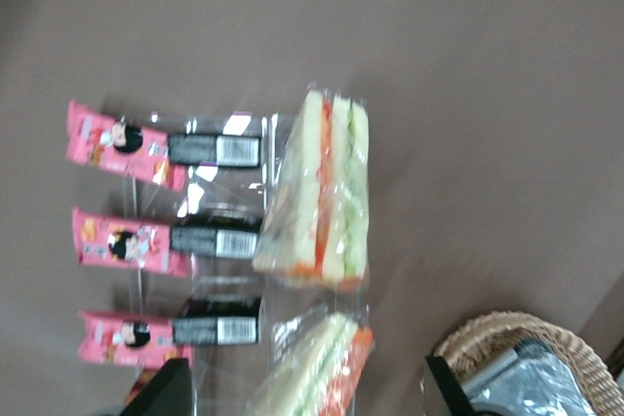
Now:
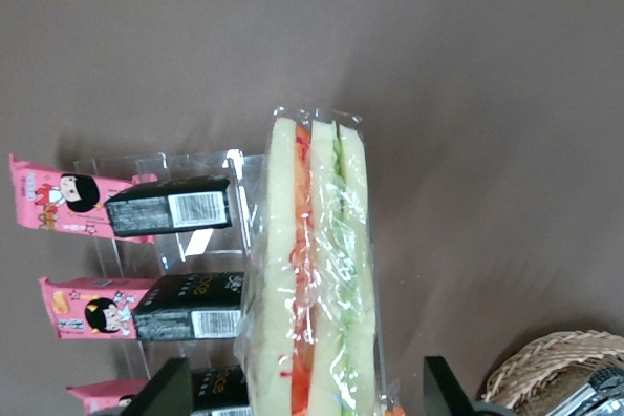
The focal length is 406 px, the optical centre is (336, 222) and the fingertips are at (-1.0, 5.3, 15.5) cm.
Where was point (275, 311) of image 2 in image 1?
[306, 199]
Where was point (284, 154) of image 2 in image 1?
[315, 112]
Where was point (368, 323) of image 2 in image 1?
[364, 220]
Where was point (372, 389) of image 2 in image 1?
[364, 261]
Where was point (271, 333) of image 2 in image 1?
[303, 212]
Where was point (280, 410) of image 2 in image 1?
[308, 254]
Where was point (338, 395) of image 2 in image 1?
[343, 257]
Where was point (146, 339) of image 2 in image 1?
[176, 251]
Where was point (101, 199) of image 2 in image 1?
[143, 145]
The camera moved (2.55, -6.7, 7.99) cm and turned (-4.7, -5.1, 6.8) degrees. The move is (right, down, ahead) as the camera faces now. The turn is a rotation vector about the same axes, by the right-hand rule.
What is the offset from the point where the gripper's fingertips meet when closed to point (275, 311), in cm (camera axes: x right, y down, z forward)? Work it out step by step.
Same point in image 1: (306, 199)
Lens distortion: small
With the camera's turn undone = (306, 199) rotated by (4.7, 5.1, -6.8) degrees = (338, 167)
Disparity in y = 167 - 311 = -144 px
Pixels from centre = 167 - 222 = -55 px
Depth = (focal length × move down - pixels from centre × move ahead) / disparity = (406 × (-6.7) - (-55) × 7.99) / (-144) = (-2720.2 - (-439.45)) / (-144) = -2280.75 / (-144) = 15.8 cm
Right of the camera = (x - centre x) × depth / focal length = (275 - 336) × 15.8 / 406 = -2.4 cm
Down from the camera = (y - centre y) × depth / focal length = (311 - 222) × 15.8 / 406 = 3.5 cm
Offset = (right, down, depth) - fingertips = (-2.4, 3.5, 15.8) - (-1.0, 5.3, 15.5) = (-1.4, -1.8, 0.3) cm
Between the fingers? no
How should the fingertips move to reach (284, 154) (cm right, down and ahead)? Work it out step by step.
Same point in image 1: (315, 112)
Lens distortion: small
With the camera's turn undone = (315, 112) rotated by (4.7, 5.1, -6.8) degrees = (336, 77)
Disparity in y = 77 - 154 = -77 px
Pixels from centre = 77 - 222 = -145 px
Depth = (focal length × move down - pixels from centre × move ahead) / disparity = (406 × (-6.7) - (-145) × 7.99) / (-77) = (-2720.2 - (-1158.55)) / (-77) = -1561.65 / (-77) = 20.3 cm
Right of the camera = (x - centre x) × depth / focal length = (284 - 336) × 20.3 / 406 = -2.6 cm
Down from the camera = (y - centre y) × depth / focal length = (154 - 222) × 20.3 / 406 = -3.4 cm
Offset = (right, down, depth) - fingertips = (-2.6, -3.4, 20.3) - (-1.0, 5.3, 15.5) = (-1.6, -8.7, 4.8) cm
Between the fingers? no
